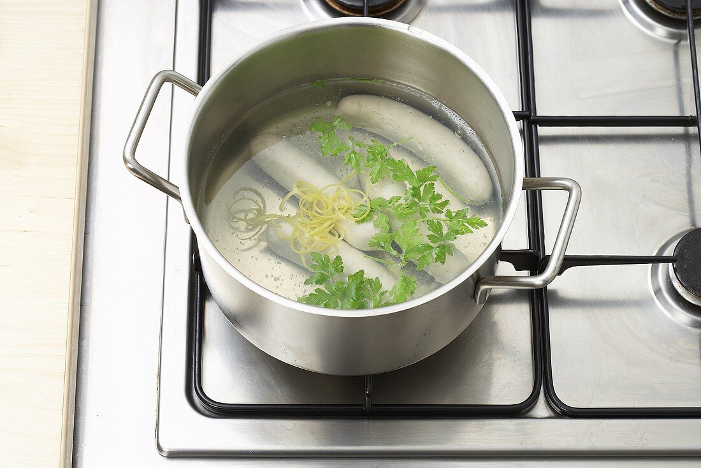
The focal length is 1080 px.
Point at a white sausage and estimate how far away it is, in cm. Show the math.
Position in the image: (422, 141)
Edges: (346, 96), (492, 187)
Apparent size = sqrt((492 - 346)^2 + (187 - 96)^2) = 172 px
Physical size ≈ 13.5 cm
Distance from the camera = focal length * physical size / apparent size = 1080 * 13.5 / 172 = 84.8 cm
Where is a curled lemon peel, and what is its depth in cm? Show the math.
Position in the image: (307, 216)
Edges: (230, 217), (370, 210)
Apparent size = sqrt((370 - 230)^2 + (217 - 210)^2) = 140 px
Physical size ≈ 10.5 cm
Distance from the camera = focal length * physical size / apparent size = 1080 * 10.5 / 140 = 81.0 cm
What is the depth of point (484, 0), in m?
0.901
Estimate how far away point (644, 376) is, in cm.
81.0
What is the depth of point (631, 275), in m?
0.835
